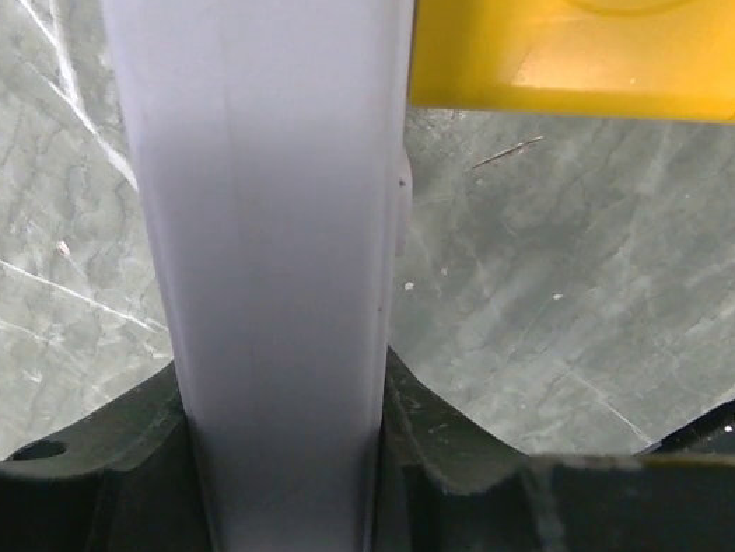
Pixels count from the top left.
distance camera the spot at column 412, row 136
(in centimetres)
Approximately 15.1 centimeters.
How far away does the spot at column 283, row 191 sit from the point where this was shot (centimetres)?
Approximately 6.6 centimeters.
Between the spot at column 283, row 289 and the spot at column 462, row 159, what's the distance (centimetres)?
Approximately 9.4 centimeters.
How far off is the spot at column 549, row 435 from whoever took this picture (centimetres)?
Approximately 22.1 centimeters.
How far away does the spot at column 734, row 168 sit from the point where this was shot (centimetres)?
Approximately 16.1 centimeters.
